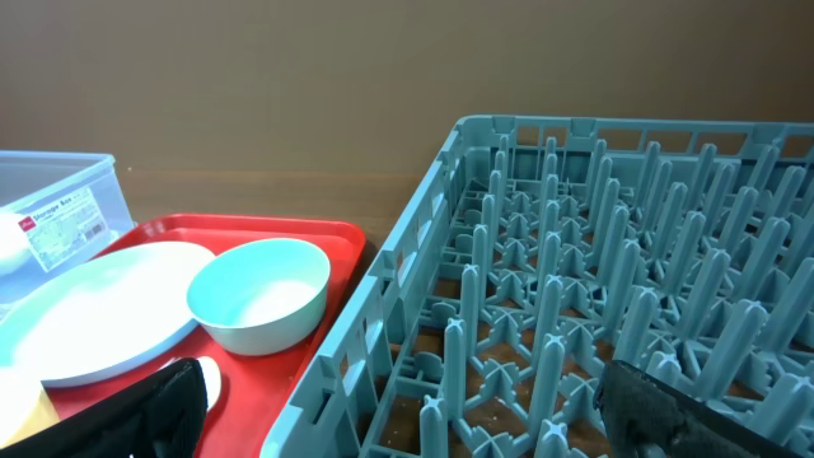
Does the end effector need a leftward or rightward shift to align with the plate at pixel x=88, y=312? Hmm, left.
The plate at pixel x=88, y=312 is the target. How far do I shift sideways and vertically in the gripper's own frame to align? The gripper should go 30.5 cm to the left and 16.7 cm down.
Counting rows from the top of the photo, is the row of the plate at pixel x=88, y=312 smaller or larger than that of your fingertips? The row number is smaller for the plate at pixel x=88, y=312.
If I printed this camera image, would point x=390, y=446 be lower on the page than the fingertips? Yes.
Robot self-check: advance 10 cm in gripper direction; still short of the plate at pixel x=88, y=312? Yes.
